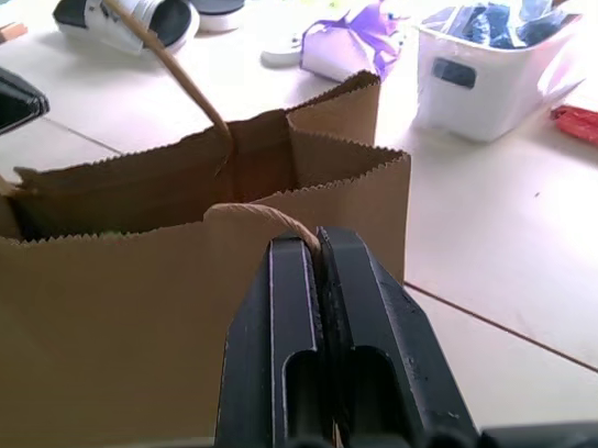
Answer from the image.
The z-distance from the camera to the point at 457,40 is 338 mm.
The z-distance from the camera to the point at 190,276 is 132 mm.
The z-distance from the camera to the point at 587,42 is 403 mm.
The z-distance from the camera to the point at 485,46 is 329 mm.
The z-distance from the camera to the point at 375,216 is 130 mm.
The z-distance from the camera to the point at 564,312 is 278 mm.
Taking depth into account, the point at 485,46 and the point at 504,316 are 199 mm apart.
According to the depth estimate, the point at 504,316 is 276 mm from the camera.
